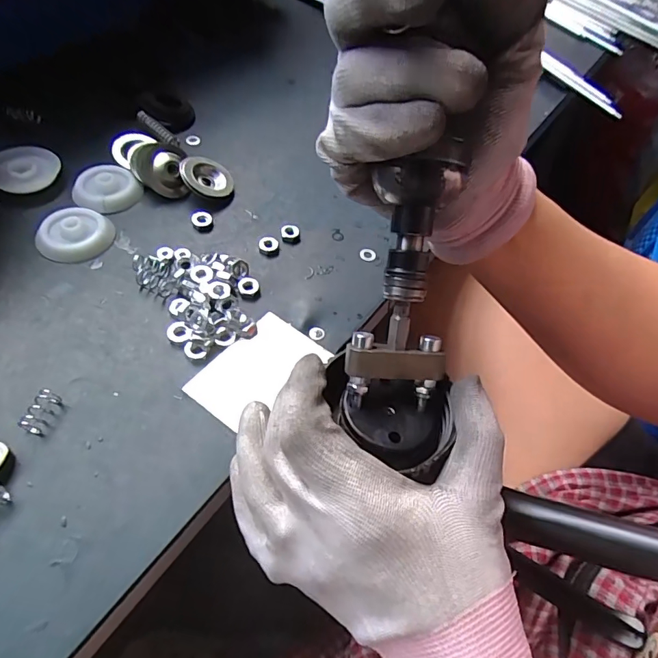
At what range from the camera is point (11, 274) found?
0.976ft

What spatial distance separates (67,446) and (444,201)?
0.221m

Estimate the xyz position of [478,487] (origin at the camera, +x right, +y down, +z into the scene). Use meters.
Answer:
(0.061, 0.065, 0.187)

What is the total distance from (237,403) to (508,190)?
0.179 metres

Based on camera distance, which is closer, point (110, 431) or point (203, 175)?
point (110, 431)

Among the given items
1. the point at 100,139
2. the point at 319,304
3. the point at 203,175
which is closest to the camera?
the point at 319,304

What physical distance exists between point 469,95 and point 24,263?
29.1 centimetres

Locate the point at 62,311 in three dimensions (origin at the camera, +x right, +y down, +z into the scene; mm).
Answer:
(-166, -11, 286)

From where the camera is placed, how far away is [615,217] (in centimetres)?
94.4

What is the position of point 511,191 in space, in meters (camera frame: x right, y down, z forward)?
(0.087, -0.066, 0.219)

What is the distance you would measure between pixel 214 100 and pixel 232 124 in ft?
0.158

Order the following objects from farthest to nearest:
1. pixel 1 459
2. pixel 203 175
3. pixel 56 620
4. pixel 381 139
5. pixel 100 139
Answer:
pixel 100 139, pixel 203 175, pixel 1 459, pixel 56 620, pixel 381 139

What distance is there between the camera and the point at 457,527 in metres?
0.180

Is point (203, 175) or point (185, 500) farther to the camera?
point (203, 175)

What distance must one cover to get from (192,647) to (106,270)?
0.559 m

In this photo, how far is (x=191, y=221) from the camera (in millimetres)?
339

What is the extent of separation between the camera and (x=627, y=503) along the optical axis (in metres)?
0.325

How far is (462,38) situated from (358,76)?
43mm

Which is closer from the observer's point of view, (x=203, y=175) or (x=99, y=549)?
(x=99, y=549)

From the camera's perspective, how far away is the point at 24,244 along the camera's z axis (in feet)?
1.022

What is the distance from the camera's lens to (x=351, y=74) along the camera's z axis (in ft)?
0.541

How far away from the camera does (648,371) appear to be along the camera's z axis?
281 mm

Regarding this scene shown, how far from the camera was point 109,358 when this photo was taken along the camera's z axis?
271mm
